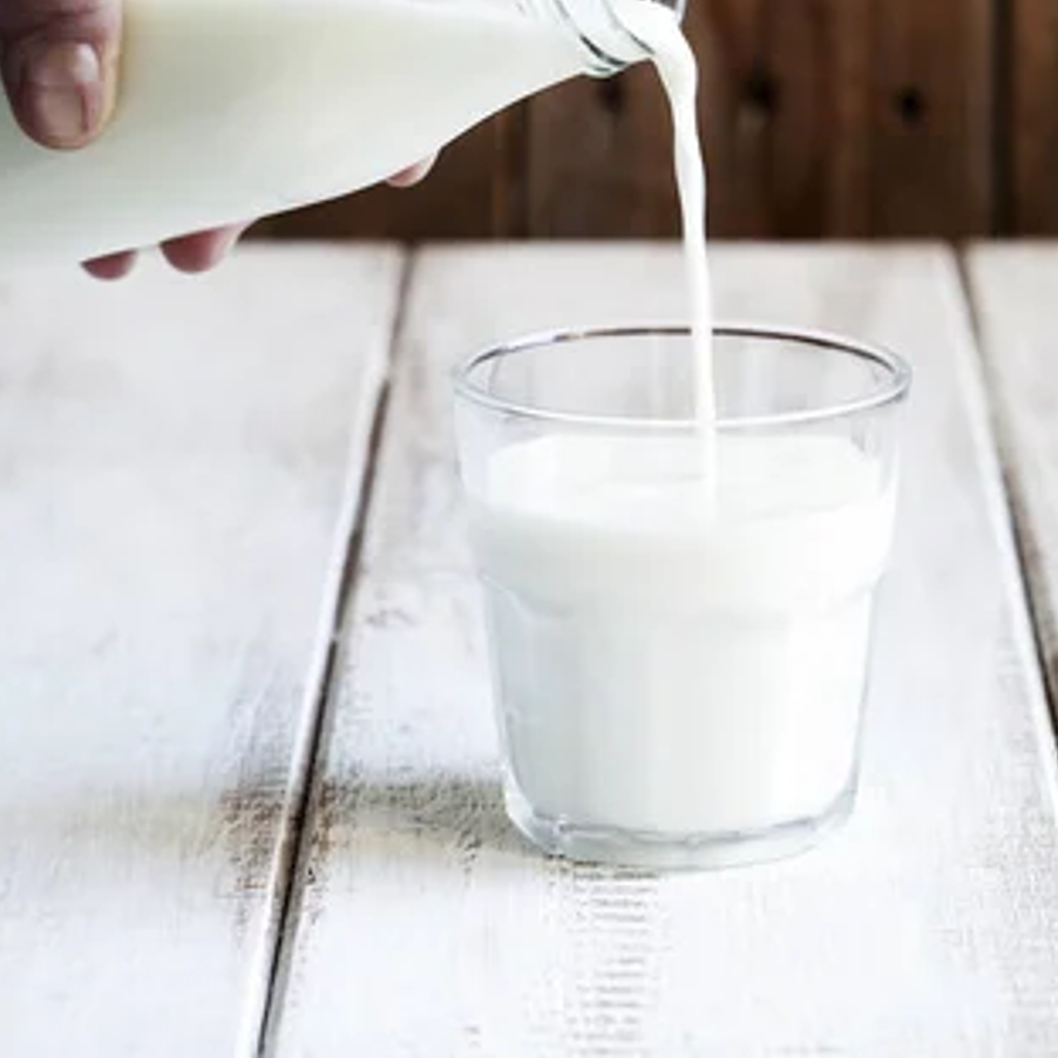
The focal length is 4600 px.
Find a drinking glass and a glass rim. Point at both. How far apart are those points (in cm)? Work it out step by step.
Drinking glass: at (679, 584), depth ~ 77.3 cm
Glass rim: at (683, 330), depth ~ 84.0 cm
Offset in the image plane ~ 3.9 cm
Depth offset = 84.0 - 77.3 = 6.7 cm
Distance = sqrt(offset in the image plane**2 + depth offset**2) = sqrt(3.9**2 + 6.7**2) = 7.8 cm
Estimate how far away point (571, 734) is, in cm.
78.0
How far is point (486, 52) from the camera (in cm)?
83.6
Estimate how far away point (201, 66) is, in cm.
83.0
